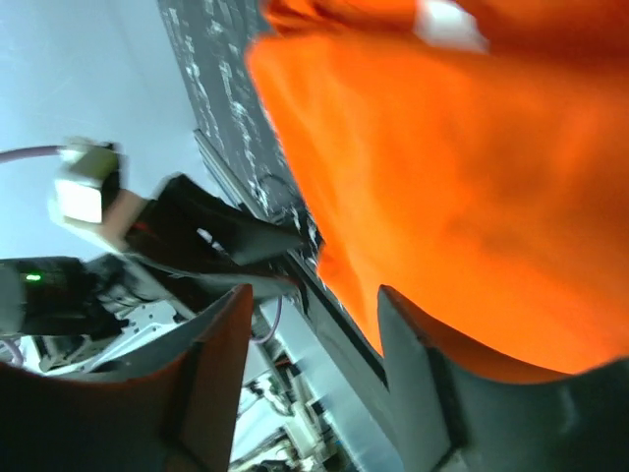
how far away is the spot at pixel (508, 61) from the camera in this shot
Report lengths in cm.
10.9

which one closer to camera, the spot at pixel (141, 167) or the small white label near (447, 22)?
small white label near (447, 22)

Please compare the spot at pixel (428, 371) and the spot at pixel (526, 296) and say which is nearer to the camera.
spot at pixel (428, 371)

Estimate the camera's range to the spot at pixel (232, 172). Report lengths in cm.
58.9

Looking at this photo, is the spot at pixel (196, 393) or the spot at pixel (399, 183) farther from where the picture was taken?
spot at pixel (399, 183)

